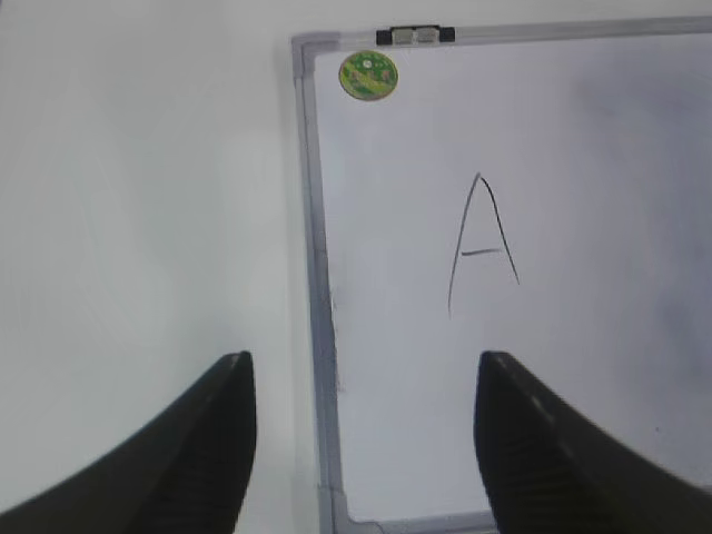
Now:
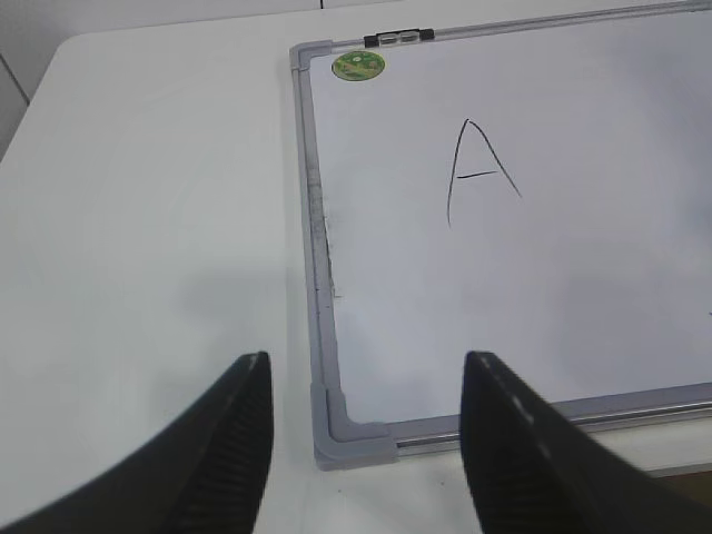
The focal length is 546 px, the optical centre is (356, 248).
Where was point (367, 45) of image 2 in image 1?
[379, 42]
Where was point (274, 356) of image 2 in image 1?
[285, 449]
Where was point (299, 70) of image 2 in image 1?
[303, 78]
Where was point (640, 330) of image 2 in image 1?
hidden
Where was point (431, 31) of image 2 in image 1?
[452, 31]
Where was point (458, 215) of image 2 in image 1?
[458, 303]
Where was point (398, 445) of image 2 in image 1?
out of view
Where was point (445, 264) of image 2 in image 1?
[441, 361]
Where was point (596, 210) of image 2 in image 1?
[584, 311]
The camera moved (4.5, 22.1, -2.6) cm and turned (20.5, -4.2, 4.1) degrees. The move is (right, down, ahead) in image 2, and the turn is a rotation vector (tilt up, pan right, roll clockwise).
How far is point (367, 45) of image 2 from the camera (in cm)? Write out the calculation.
In image 1: (379, 42)
Lens distortion: small
With the camera's turn undone = (379, 42) rotated by (-20.5, 4.2, -4.1) degrees = (410, 243)
Disparity in y = 243 - 45 = 198 px
Pixels from centre = 243 - 248 = -5 px
Depth = (focal length × move down - pixels from centre × move ahead) / disparity = (546 × 22.1 - (-5) × (-2.6)) / 198 = (12066.6 - 13) / 198 = 12053.6 / 198 = 60.9 cm
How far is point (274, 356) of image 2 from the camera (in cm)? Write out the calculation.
In image 1: (285, 449)
Lens distortion: small
With the camera's turn undone = (285, 449) rotated by (-20.5, 4.2, -4.1) degrees = (340, 720)
Disparity in y = 720 - 356 = 364 px
Pixels from centre = 720 - 248 = 472 px
Depth = (focal length × move down - pixels from centre × move ahead) / disparity = (546 × 22.1 - 472 × (-2.6)) / 364 = (12066.6 - (-1227.2)) / 364 = 13293.8 / 364 = 36.5 cm
